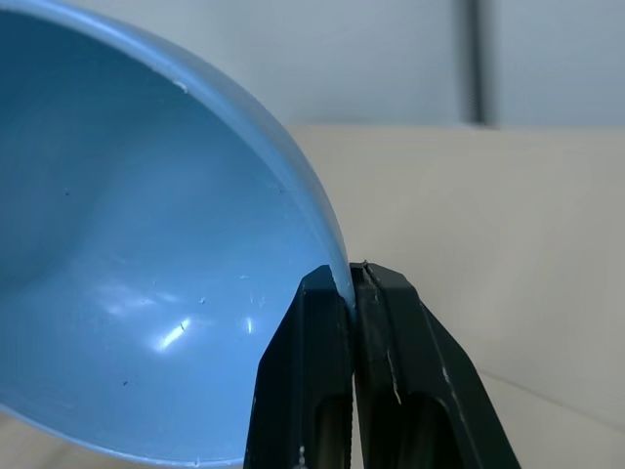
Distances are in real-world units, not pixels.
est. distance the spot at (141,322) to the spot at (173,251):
31 millimetres
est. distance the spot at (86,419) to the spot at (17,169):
89 millimetres
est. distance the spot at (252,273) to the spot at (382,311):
59 millimetres
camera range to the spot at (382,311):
71 millimetres
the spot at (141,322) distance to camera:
138 millimetres
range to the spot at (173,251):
130 millimetres
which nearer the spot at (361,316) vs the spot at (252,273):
the spot at (361,316)
